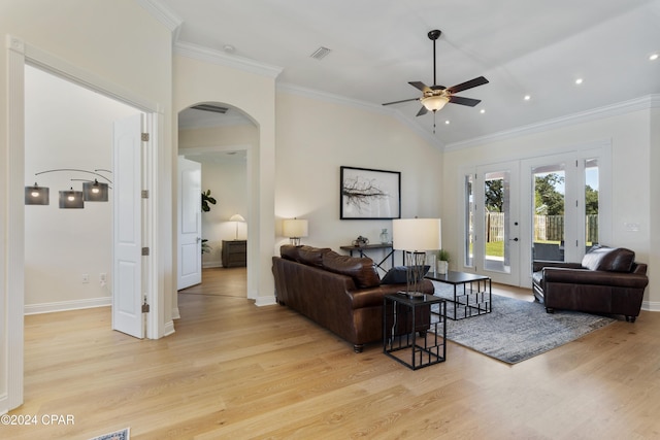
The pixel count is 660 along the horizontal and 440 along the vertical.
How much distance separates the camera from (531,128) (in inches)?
235

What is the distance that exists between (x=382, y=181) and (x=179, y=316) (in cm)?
427

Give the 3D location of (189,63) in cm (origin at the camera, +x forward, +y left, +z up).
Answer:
(423, 183, 204)

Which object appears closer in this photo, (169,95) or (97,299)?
(169,95)

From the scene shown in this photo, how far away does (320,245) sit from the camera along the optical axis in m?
5.75

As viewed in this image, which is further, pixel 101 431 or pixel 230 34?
pixel 230 34

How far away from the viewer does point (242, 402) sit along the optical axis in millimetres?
2316

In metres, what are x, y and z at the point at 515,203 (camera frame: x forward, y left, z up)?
(6.25, -3.56, 0.32)

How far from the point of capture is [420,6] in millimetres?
3521

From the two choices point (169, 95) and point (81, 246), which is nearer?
point (169, 95)

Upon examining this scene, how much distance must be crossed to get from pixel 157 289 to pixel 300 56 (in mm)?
3552

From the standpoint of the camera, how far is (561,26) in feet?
12.4

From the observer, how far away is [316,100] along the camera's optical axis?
18.9ft

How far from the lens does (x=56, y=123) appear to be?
15.0 ft

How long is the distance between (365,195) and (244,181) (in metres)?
4.51

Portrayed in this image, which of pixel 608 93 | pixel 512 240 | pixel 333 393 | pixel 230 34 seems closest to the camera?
pixel 333 393

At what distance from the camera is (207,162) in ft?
29.4

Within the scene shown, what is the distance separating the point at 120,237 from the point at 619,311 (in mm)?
6108

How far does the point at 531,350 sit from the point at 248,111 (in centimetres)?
454

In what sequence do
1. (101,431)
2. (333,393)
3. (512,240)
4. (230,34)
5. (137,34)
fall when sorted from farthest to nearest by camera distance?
(512,240), (230,34), (137,34), (333,393), (101,431)

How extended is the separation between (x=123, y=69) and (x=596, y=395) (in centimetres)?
490

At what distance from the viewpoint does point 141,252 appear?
350cm

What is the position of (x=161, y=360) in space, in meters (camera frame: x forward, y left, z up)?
(3.00, 1.56, -1.30)
